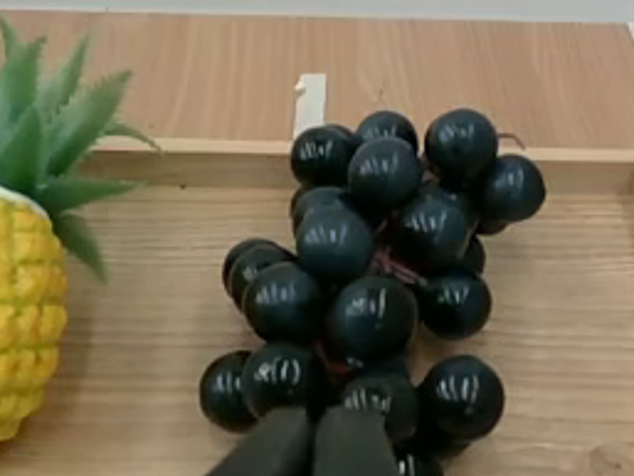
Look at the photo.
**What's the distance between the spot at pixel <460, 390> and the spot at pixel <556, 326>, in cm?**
About 7.8 centimeters.

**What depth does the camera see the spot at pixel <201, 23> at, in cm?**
Roughly 47.5 centimeters.

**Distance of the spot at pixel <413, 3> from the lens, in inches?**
Estimated at 18.6 inches.

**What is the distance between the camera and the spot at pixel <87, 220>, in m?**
I'd estimate 0.340 meters.

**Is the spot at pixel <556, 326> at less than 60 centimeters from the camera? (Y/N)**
Y.

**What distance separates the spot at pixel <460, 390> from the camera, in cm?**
It's 22.8 centimeters away.

